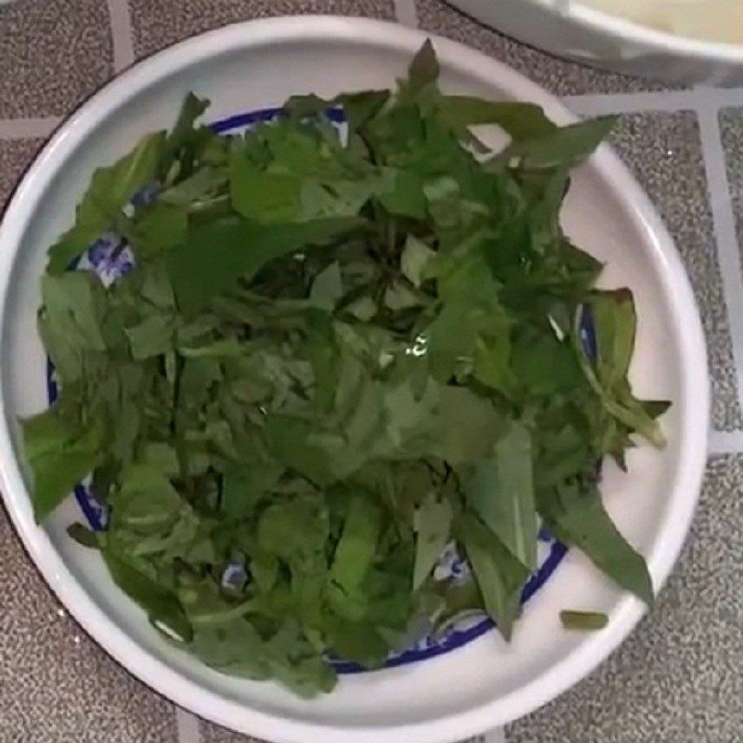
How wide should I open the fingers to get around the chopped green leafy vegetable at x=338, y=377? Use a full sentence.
To fit around the chopped green leafy vegetable at x=338, y=377, the fingers should spread 188 mm.

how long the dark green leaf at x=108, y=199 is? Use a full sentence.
Based on the photo, the length of the dark green leaf at x=108, y=199 is estimated at 55 mm.

